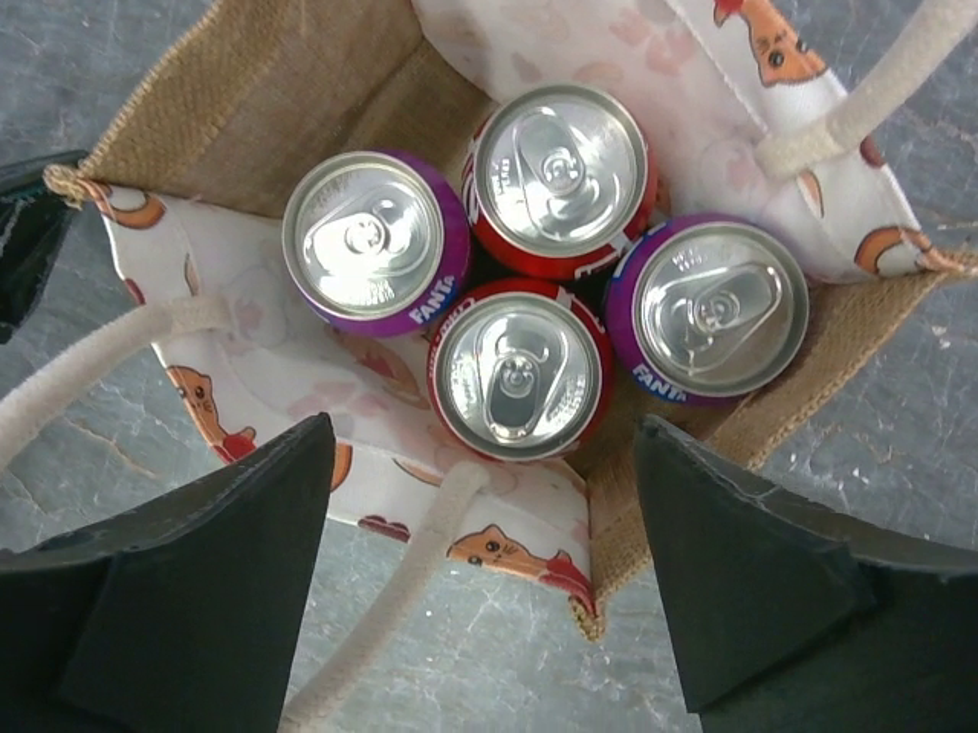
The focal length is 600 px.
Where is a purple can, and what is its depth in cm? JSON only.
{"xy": [375, 225], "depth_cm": 19.2}
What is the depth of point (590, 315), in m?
0.193
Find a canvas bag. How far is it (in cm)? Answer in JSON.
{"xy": [277, 84], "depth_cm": 19.2}
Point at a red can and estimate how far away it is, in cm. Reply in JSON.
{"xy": [558, 174], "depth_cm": 18.5}
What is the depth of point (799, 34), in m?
0.281
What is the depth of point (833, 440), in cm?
29.3
